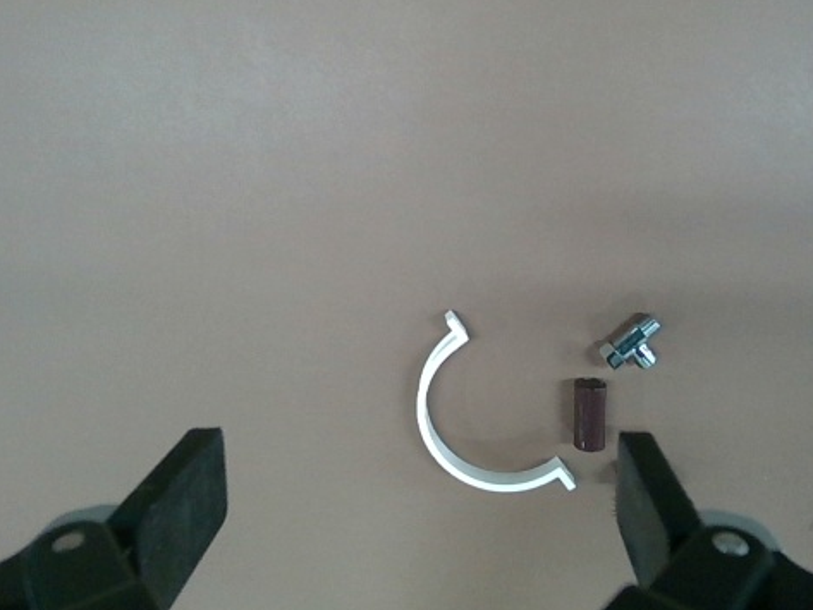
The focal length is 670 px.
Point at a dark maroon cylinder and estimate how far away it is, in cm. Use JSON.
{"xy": [588, 390], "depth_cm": 60.2}
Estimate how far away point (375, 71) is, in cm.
59.3
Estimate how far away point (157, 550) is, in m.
0.12
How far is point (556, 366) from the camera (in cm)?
62.4
